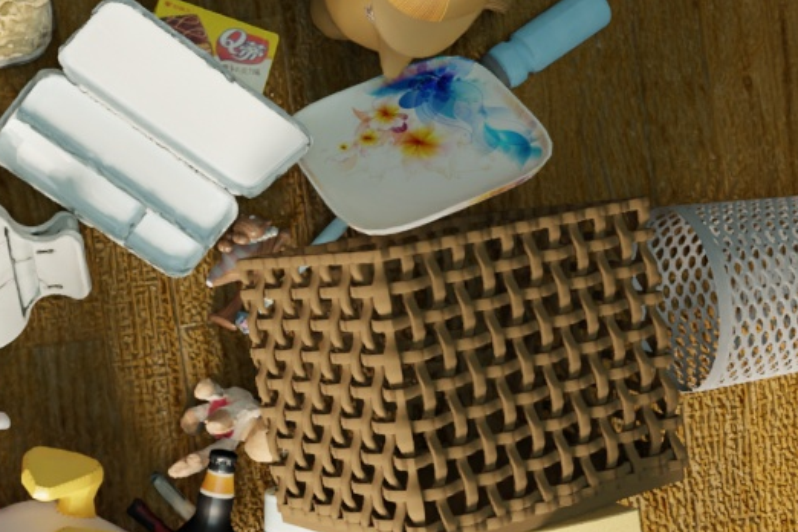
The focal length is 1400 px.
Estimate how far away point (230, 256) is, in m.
1.163
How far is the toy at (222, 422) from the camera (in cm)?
117.9
